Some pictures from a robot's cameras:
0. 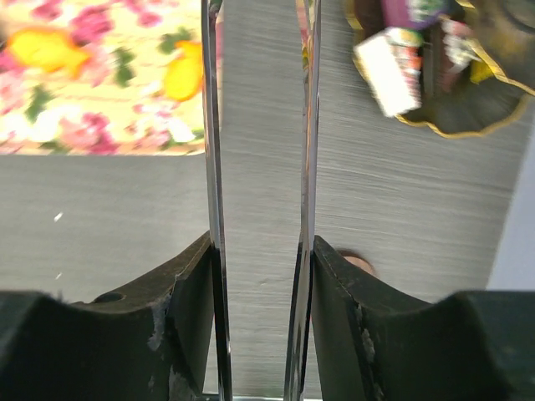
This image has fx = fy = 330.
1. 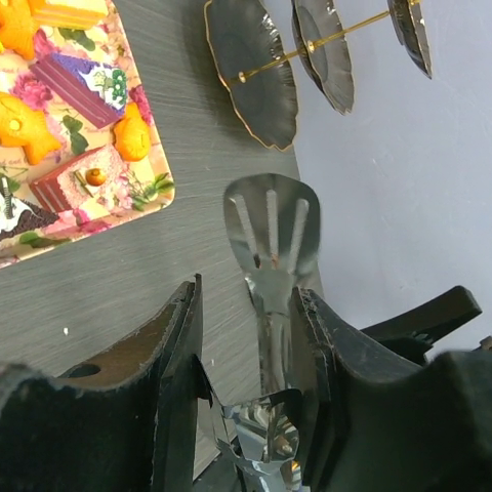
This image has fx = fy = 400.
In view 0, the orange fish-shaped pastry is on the left.
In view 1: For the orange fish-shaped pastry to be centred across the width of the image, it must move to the right.
